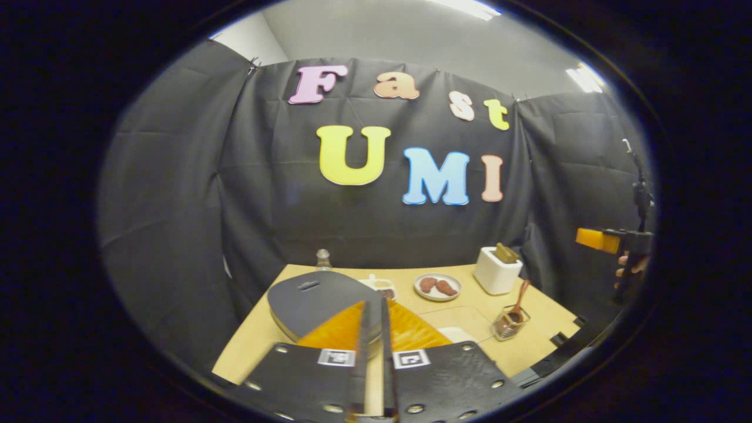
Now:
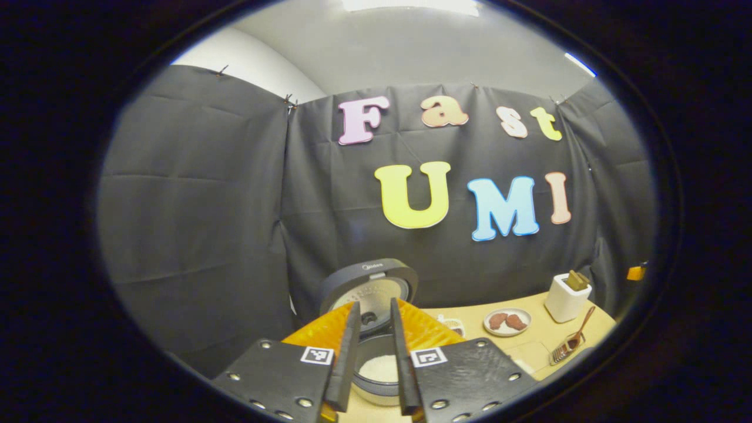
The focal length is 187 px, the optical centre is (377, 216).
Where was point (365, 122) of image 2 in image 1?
[319, 85]
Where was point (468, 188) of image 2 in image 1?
[404, 154]
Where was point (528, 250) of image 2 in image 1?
[457, 220]
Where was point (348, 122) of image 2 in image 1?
[303, 84]
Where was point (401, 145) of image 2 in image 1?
[348, 109]
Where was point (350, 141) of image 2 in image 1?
[300, 101]
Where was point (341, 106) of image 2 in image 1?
[300, 69]
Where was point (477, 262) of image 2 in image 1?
[405, 225]
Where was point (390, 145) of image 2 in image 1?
[337, 108]
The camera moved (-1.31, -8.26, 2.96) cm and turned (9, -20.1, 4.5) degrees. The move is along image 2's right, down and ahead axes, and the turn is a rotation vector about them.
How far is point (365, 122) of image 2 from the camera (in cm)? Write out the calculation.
Match in image 1: (319, 85)
Lens distortion: too large to triangulate
Depth ≈ 88.2 cm
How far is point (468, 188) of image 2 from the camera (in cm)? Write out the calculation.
Match in image 1: (404, 154)
Lens distortion: too large to triangulate
Depth ≈ 77.6 cm
